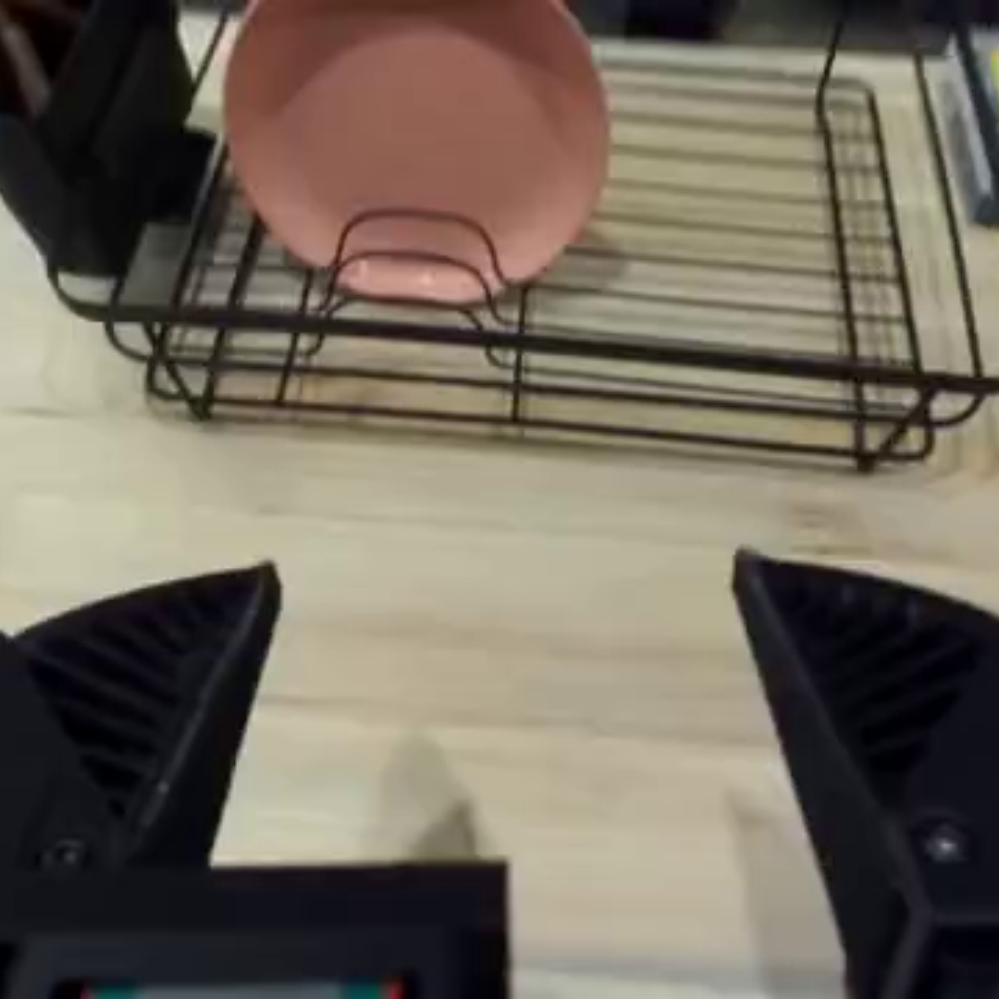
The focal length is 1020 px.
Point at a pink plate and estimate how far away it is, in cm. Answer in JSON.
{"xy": [414, 106], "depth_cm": 47.2}
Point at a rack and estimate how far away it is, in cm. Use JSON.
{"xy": [753, 317], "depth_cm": 52.5}
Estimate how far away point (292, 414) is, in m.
0.486
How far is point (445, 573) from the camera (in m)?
0.445
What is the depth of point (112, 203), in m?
0.465
